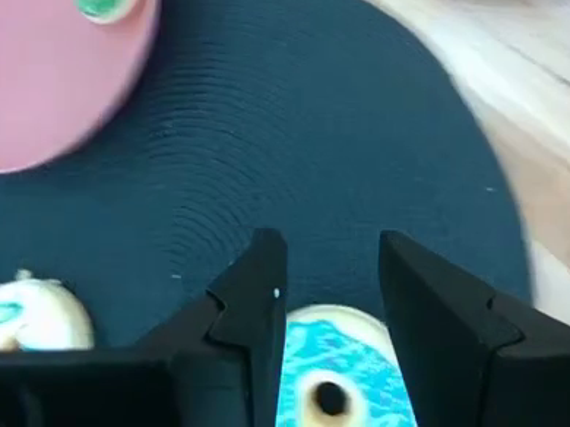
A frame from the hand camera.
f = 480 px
In the hand cam, gripper up or down to aim squarely at the blue-iced donut at (322, 383)? -> down
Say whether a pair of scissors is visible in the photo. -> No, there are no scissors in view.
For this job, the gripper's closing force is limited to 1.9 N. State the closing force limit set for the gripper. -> 1.9 N
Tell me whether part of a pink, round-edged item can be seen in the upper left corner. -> Yes, it can.
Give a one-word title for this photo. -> Gripper
